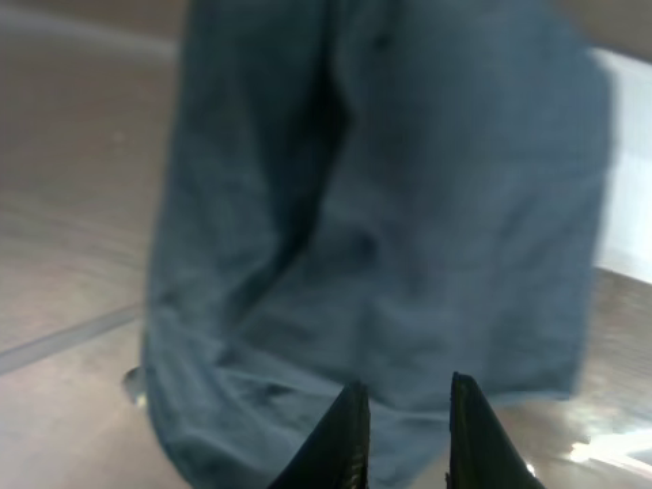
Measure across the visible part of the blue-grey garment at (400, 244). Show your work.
True span: about 14.6 cm
Endpoints: (155, 244), (594, 244)
Span in the image = 594 - 155 = 439 px
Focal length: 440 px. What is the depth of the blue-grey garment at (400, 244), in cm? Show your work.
Depth = focal length * true span / span in the image = 440 * 14.6 / 439 = 14.6 cm
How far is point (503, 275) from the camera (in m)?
0.143
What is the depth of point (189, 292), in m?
0.139
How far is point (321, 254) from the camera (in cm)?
13.5
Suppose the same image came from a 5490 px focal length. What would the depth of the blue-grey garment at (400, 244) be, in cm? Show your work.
Depth = focal length * true span / span in the image = 5490 * 14.6 / 439 = 182.6 cm
